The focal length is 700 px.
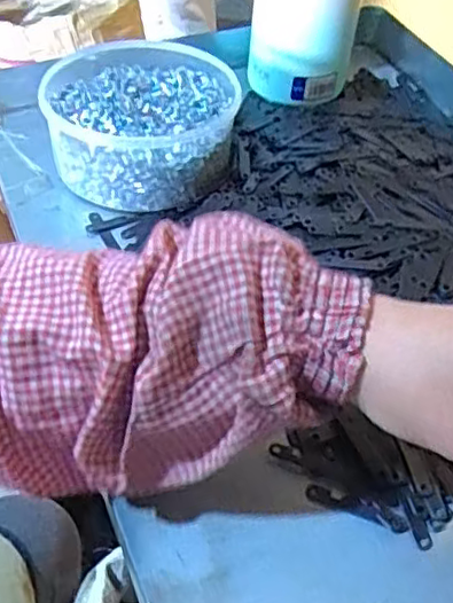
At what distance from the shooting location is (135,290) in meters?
0.301

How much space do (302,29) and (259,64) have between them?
57 millimetres

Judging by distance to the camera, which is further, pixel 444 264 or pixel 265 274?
pixel 444 264

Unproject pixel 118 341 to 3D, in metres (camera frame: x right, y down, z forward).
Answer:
(-0.046, 0.017, 0.297)

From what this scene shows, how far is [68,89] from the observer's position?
546 mm

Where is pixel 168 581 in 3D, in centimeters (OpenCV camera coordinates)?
(-2.8, 13.5, 33.6)

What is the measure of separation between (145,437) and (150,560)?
78 millimetres

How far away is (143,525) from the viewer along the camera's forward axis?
354 mm

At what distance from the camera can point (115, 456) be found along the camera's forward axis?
31.8 cm

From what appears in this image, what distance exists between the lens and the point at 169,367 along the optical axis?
0.949 ft

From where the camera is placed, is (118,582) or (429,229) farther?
(118,582)

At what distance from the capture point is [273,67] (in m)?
0.637

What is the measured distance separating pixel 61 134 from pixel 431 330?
12.75 inches

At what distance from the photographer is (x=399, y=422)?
0.300m

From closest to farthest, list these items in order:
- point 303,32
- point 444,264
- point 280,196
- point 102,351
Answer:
point 102,351
point 444,264
point 280,196
point 303,32

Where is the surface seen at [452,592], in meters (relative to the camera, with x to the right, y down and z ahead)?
(0.108, 0.140, 0.342)

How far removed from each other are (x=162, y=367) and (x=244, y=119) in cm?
38.9

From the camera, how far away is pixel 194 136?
1.682 feet

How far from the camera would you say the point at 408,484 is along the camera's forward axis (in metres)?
0.373

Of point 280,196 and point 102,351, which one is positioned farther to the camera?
point 280,196

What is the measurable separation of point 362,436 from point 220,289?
5.74 inches

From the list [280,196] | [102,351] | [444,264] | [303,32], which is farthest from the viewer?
[303,32]

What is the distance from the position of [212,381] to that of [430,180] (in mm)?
321
